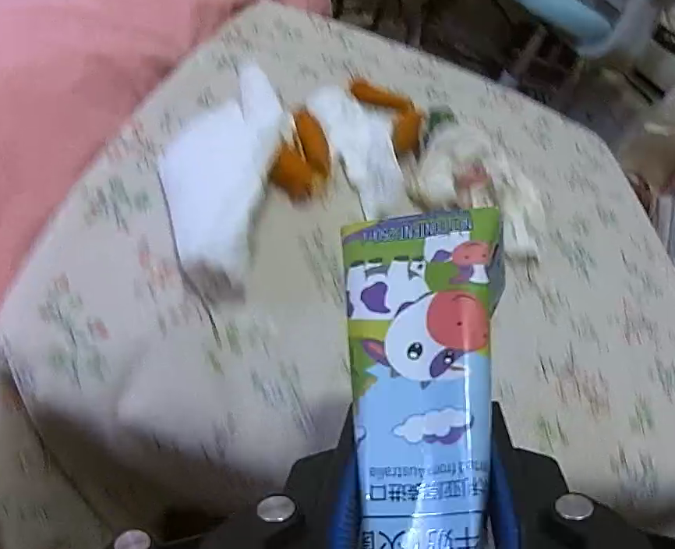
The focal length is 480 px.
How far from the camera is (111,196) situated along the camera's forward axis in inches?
9.42

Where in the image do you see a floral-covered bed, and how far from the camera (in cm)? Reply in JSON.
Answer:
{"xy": [191, 370], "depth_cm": 19.0}

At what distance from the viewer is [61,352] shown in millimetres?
173

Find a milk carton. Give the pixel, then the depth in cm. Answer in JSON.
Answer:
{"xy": [425, 402], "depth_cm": 9.4}

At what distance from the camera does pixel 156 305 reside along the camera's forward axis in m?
0.204

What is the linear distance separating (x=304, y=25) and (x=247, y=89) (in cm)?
25.7

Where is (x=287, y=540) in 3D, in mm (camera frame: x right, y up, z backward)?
(-10, -44, -72)

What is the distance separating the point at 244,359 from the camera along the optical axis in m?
0.202

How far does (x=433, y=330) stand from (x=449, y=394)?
15mm

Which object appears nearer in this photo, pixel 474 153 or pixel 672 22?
pixel 474 153

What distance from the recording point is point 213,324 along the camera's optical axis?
0.209m

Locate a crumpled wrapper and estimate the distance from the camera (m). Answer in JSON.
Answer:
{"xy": [471, 169], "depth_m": 0.321}

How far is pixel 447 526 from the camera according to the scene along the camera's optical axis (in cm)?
8.3

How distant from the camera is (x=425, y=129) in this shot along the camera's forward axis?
13.97 inches

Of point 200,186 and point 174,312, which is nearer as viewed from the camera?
point 174,312

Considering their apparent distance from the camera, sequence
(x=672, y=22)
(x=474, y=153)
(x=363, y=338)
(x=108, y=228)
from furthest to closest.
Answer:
(x=672, y=22) → (x=474, y=153) → (x=108, y=228) → (x=363, y=338)

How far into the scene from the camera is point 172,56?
1.148ft

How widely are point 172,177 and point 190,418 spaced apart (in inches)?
5.29

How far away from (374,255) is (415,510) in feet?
0.189

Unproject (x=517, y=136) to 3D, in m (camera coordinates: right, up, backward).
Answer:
(0.187, 0.150, -0.473)
